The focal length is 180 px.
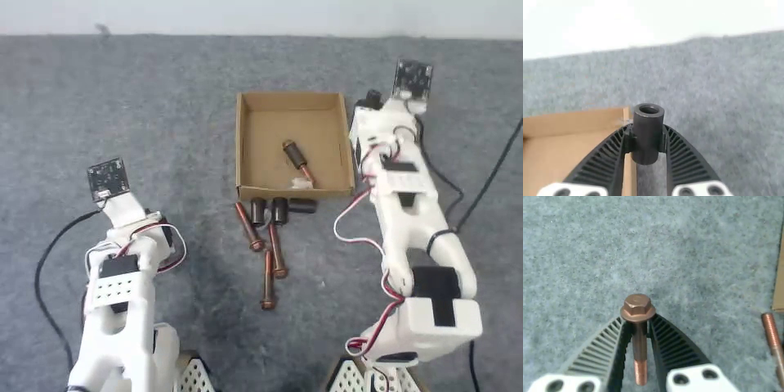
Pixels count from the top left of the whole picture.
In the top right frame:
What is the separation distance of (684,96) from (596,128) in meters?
0.16

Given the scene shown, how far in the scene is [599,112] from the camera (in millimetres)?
259

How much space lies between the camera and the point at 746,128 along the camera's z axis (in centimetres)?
29.1

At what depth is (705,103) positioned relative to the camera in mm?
327

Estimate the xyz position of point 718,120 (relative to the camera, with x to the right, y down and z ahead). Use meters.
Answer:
(0.102, 0.036, 0.303)

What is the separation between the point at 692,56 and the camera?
405 mm

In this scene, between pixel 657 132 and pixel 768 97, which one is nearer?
pixel 657 132

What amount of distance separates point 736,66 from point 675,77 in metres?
0.13

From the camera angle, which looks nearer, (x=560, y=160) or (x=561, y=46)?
(x=560, y=160)

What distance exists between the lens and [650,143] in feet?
0.38

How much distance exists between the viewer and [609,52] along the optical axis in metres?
0.42

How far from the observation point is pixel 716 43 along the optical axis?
0.42 meters

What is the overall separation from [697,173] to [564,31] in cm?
39.4

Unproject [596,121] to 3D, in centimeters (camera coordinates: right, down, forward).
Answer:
(-8.7, 3.3, 26.4)

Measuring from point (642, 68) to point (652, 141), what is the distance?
289 mm

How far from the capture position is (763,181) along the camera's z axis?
241 mm

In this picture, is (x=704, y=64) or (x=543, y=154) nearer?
(x=543, y=154)
